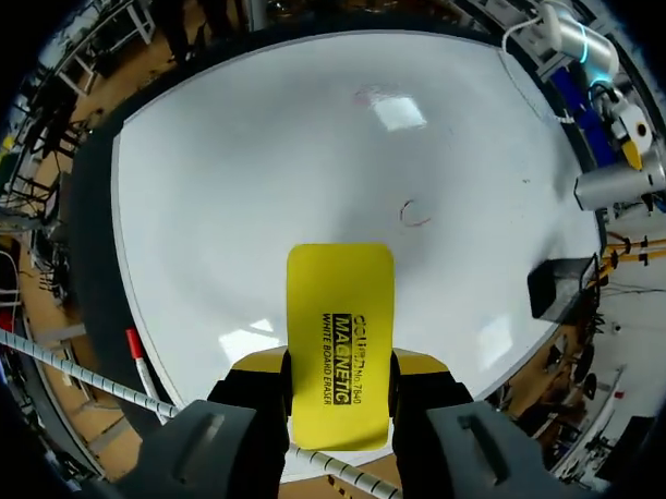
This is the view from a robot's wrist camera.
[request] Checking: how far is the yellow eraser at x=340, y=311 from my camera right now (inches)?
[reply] 3.5 in
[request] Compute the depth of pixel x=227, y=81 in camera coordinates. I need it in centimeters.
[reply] 22.5 cm
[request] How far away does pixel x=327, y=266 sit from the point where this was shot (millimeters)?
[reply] 94 mm
